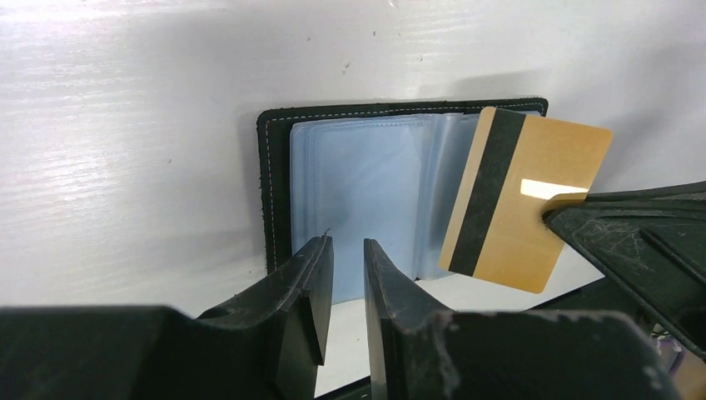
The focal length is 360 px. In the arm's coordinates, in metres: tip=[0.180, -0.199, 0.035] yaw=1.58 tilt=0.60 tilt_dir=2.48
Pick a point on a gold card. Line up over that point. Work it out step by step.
Gold card: pixel (538, 154)
Going straight down, the gripper lands at: (328, 219)
Offset right in the picture ≈ 0.086 m
Offset up in the picture ≈ 0.031 m
Picture right, in the arm's axes = (cos(yaw), sin(yaw)) = (cos(1.58), sin(1.58)) = (-0.009, 1.000)
Picture up, in the arm's axes = (-sin(yaw), cos(yaw)) = (-1.000, -0.009)
Move = offset right × picture right + offset up × picture up = 0.086 × (-0.009, 1.000) + 0.031 × (-1.000, -0.009) = (-0.032, 0.086) m
New position = tip + move = (0.180, -0.199) + (-0.032, 0.086) = (0.148, -0.113) m
Length of the move = √((-0.032)² + 0.086²) = 0.092 m
Lined up to begin with (within 0.02 m)? 0.092 ≥ 0.02, so no
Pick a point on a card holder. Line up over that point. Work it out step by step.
Card holder: pixel (430, 127)
Going straight down, the gripper lands at: (328, 219)
Offset right in the picture ≈ 0.055 m
Offset up in the picture ≈ 0.038 m
Picture right, in the arm's axes = (cos(yaw), sin(yaw)) = (cos(1.58), sin(1.58)) = (-0.009, 1.000)
Picture up, in the arm's axes = (-sin(yaw), cos(yaw)) = (-1.000, -0.009)
Move = offset right × picture right + offset up × picture up = 0.055 × (-0.009, 1.000) + 0.038 × (-1.000, -0.009) = (-0.038, 0.055) m
New position = tip + move = (0.180, -0.199) + (-0.038, 0.055) = (0.142, -0.144) m
Length of the move = √((-0.038)² + 0.055²) = 0.067 m
Lined up to begin with (within 0.02 m)? 0.067 ≥ 0.02, so no
